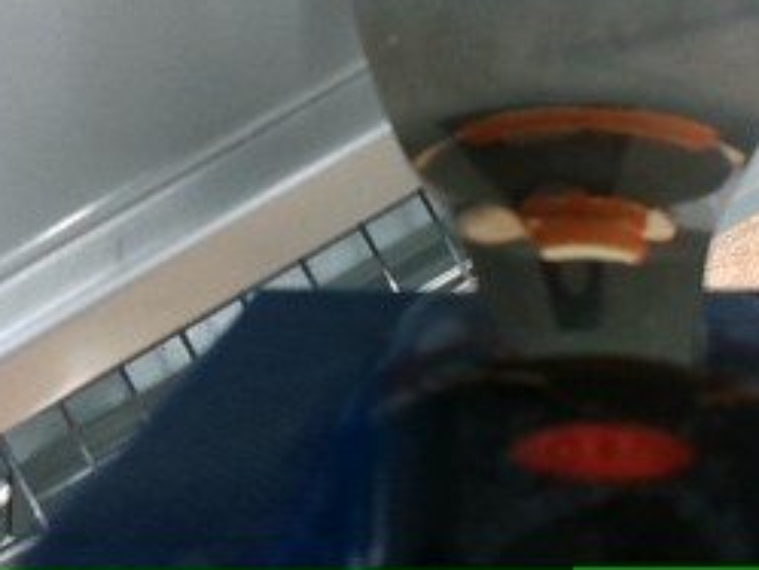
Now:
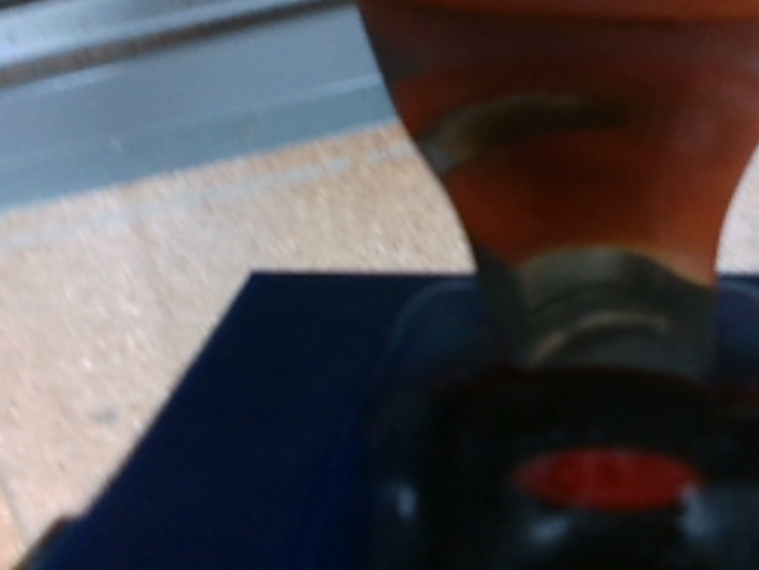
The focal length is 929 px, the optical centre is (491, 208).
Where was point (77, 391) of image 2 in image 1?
out of view
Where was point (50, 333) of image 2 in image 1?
out of view
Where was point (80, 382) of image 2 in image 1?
out of view
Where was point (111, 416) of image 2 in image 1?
out of view
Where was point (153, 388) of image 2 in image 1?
out of view
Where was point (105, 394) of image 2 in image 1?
out of view
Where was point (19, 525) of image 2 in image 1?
out of view
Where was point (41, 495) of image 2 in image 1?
out of view
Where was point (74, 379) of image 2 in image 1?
out of view
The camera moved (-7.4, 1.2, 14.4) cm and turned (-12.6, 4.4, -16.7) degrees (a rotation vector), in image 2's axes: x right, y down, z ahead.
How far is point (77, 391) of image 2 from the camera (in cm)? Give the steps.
Match in image 1: out of view, so can't triangulate
Depth ≈ 24.2 cm
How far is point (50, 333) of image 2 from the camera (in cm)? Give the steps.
Match in image 1: out of view, so can't triangulate
Depth ≈ 23.9 cm
